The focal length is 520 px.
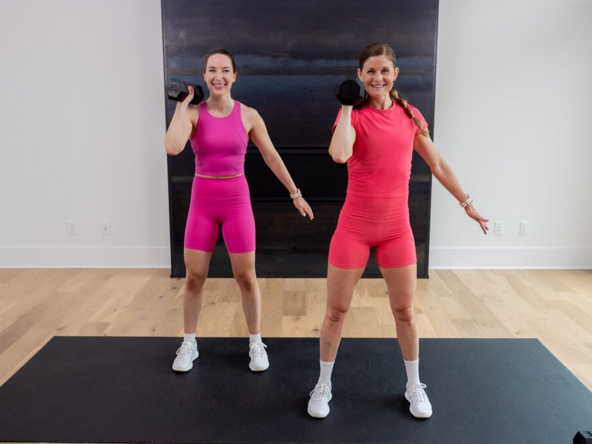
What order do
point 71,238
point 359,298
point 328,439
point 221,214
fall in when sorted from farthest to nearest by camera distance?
point 71,238
point 359,298
point 221,214
point 328,439

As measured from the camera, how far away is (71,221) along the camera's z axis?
14.3 ft

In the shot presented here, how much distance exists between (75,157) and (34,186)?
43 centimetres

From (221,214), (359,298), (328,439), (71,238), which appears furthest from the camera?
(71,238)

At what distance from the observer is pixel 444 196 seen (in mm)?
4326

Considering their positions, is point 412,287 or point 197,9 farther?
point 197,9

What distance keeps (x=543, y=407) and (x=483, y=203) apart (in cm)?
239

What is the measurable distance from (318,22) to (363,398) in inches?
110

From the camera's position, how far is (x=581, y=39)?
4.13 metres

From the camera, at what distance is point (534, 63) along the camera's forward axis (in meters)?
4.16

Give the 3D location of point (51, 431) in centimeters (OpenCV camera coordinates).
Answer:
(-97, 83, 205)

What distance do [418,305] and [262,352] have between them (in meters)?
1.36

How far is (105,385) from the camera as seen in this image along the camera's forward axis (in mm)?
2406

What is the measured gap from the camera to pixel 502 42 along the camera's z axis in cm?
413

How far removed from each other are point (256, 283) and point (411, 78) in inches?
86.2

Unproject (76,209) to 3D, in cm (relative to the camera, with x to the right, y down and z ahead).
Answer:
(-185, -10, 436)

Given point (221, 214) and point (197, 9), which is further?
point (197, 9)

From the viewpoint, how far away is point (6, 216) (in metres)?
4.35

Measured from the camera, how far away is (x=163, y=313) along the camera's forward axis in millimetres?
3375

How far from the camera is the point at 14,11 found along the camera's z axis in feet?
13.3

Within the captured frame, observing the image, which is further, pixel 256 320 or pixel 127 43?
pixel 127 43

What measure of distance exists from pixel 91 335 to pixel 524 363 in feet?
7.81

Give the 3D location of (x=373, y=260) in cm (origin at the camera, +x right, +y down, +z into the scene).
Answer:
(63, 31, 421)
